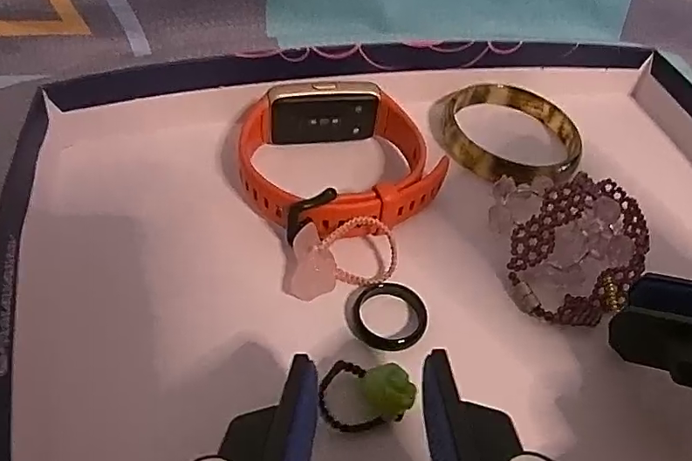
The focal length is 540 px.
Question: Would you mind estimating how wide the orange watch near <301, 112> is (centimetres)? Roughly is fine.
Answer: approx. 7 centimetres

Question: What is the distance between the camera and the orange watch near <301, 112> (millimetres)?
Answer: approx. 193 millimetres

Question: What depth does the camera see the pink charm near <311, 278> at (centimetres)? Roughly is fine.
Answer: approx. 16 centimetres

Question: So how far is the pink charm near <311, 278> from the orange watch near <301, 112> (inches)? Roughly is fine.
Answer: approx. 3 inches

